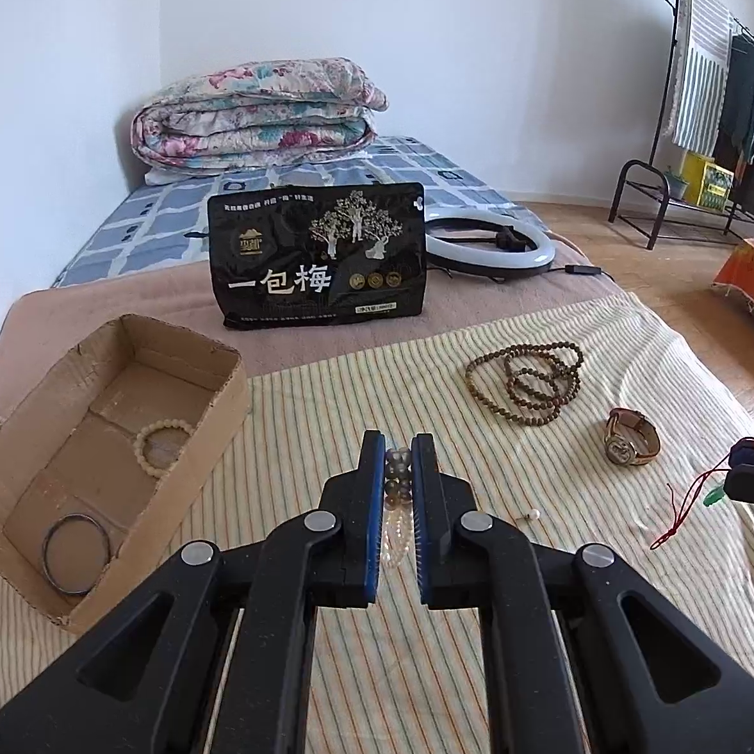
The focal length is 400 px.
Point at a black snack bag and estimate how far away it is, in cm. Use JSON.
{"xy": [317, 254], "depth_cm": 41.4}
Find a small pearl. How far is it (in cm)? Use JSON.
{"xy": [535, 515], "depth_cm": 26.5}
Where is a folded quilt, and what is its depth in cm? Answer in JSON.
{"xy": [259, 113], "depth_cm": 92.6}
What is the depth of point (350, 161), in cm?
108.2
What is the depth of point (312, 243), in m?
0.409
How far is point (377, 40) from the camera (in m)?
1.238
